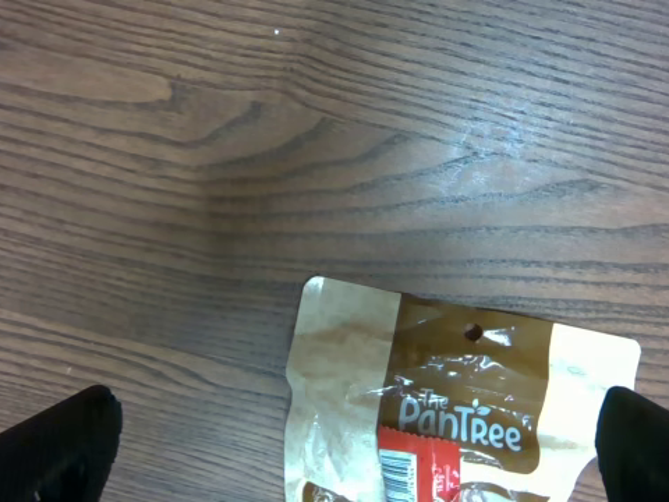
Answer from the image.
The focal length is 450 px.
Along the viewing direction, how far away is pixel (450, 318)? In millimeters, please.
I'd estimate 198 millimeters.
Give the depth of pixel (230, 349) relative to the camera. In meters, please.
0.216 meters, roughly.
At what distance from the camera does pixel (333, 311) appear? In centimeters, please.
Estimated at 20.4 centimeters.
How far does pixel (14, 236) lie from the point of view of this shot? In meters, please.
The depth is 0.213 meters.
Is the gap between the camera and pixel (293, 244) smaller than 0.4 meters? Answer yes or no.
yes
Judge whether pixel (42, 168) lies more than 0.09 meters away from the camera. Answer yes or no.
yes
